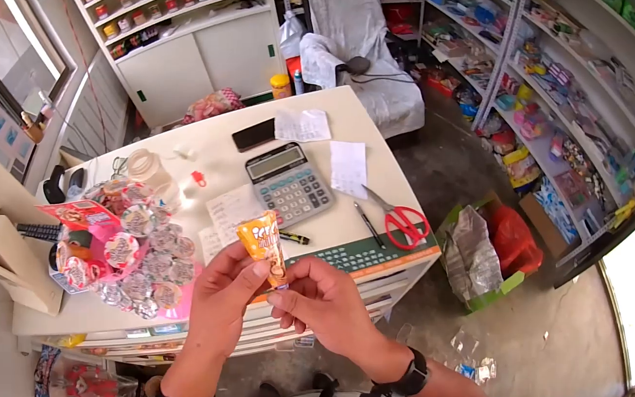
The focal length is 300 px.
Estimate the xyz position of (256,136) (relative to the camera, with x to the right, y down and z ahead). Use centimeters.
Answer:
(-16.3, -17.0, 79.6)

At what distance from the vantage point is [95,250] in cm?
35.8

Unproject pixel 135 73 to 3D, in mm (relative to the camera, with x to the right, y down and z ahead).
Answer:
(-1311, -958, 1796)

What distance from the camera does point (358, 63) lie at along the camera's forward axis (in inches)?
75.06

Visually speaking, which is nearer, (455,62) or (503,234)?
(503,234)

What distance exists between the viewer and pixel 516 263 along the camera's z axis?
46.70 inches

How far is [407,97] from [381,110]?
0.23 meters

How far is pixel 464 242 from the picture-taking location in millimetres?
1315

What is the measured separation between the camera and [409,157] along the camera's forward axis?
214.5 cm

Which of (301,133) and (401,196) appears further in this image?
(301,133)

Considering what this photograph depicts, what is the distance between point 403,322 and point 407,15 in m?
2.53

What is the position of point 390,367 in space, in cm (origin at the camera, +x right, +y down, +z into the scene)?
(8.9, 18.4, 29.0)

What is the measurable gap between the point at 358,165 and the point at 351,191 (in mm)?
78

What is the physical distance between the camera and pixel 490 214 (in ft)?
4.81

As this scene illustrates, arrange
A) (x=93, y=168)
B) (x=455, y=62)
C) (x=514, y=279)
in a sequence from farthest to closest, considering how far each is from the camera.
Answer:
(x=455, y=62)
(x=514, y=279)
(x=93, y=168)

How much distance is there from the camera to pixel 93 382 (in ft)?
2.79

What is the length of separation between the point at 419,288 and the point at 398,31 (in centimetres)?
233.1

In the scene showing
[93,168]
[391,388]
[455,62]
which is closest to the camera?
[391,388]

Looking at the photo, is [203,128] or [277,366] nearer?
[203,128]

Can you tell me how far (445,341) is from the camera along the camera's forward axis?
138.7 cm

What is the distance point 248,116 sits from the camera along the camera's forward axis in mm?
831

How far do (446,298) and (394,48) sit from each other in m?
1.82

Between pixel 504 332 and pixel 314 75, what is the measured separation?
1962 mm
